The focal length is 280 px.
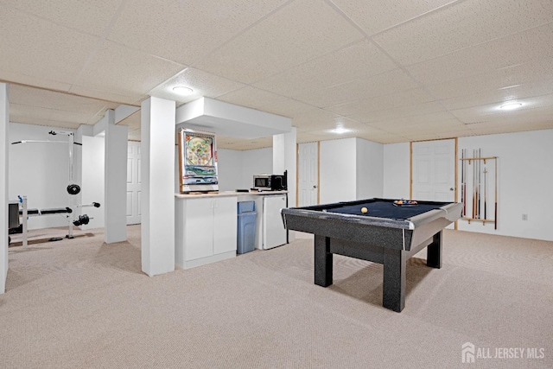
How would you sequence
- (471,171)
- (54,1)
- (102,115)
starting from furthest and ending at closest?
(471,171) → (102,115) → (54,1)

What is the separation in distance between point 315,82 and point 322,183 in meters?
4.75

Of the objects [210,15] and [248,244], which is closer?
[210,15]

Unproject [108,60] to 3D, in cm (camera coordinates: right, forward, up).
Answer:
(-145, 237, 107)

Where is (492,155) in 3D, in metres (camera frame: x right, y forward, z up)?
(4.68, 5.98, 0.62)

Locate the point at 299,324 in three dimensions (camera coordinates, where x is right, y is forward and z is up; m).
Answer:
(0.19, 2.24, -1.14)

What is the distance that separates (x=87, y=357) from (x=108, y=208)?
11.4ft

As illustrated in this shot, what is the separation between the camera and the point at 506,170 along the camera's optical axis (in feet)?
19.1

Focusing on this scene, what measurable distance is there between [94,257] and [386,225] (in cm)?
406

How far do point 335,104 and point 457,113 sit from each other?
1996 millimetres

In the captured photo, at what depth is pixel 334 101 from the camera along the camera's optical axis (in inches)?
144

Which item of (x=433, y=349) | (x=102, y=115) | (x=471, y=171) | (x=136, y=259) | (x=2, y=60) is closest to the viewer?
(x=433, y=349)

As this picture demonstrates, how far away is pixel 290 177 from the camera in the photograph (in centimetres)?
521

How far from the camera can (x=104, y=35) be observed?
1967 millimetres

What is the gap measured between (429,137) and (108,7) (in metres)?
6.75

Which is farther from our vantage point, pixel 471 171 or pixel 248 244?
pixel 471 171

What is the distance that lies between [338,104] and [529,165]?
467cm

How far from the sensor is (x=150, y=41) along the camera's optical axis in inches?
79.8

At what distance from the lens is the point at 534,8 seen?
1614mm

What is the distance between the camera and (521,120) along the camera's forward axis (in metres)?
4.62

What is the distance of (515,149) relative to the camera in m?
5.72

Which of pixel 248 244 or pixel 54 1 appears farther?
pixel 248 244

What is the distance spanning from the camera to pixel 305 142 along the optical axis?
7742 mm
